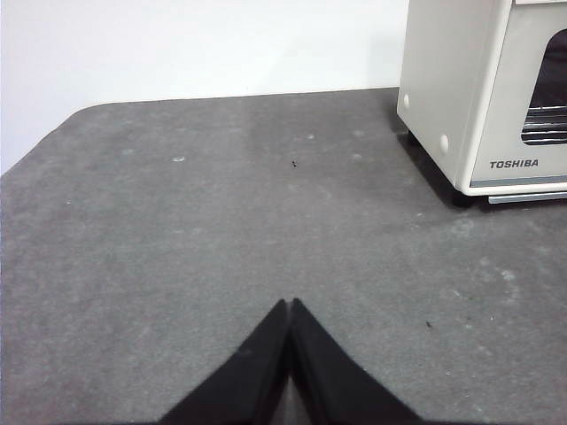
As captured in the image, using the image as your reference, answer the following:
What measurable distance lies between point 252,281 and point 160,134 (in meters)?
0.343

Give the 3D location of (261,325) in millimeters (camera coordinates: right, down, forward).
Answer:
(-7, 29, 104)

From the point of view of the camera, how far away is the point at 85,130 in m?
0.588

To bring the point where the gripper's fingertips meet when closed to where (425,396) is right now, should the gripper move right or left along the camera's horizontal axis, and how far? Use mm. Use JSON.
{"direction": "right", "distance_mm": 74}

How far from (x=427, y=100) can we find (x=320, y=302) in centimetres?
24.3

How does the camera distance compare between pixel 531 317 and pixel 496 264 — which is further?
pixel 496 264

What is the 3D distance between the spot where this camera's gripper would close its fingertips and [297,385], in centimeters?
13.0

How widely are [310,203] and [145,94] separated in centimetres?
43.7

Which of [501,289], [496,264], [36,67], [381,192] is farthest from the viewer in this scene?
[36,67]

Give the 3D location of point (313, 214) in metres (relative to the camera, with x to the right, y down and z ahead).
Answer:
(0.022, 0.002, 0.382)

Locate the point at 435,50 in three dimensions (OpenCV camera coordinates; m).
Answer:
(0.136, -0.153, 0.380)

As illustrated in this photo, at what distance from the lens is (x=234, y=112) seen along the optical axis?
63.2 cm

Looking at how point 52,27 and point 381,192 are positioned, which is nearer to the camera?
point 381,192

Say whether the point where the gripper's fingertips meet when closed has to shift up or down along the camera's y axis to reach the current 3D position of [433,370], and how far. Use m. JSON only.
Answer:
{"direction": "down", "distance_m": 0.063}

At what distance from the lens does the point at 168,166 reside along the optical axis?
1.577 ft

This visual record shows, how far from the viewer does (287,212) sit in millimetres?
387

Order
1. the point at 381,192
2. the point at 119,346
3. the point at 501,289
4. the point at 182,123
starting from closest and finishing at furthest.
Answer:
the point at 119,346 < the point at 501,289 < the point at 381,192 < the point at 182,123

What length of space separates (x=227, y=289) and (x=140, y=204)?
6.38 inches

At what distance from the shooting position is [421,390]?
0.228 m

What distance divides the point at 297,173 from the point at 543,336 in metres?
0.278

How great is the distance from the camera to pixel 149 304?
0.958ft

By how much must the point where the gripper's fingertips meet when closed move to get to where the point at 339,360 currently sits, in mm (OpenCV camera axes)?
(9, 1, -40)

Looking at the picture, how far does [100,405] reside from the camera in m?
0.227

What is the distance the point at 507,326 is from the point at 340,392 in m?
0.237

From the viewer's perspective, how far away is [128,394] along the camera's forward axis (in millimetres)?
233

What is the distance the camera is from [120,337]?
0.268 metres
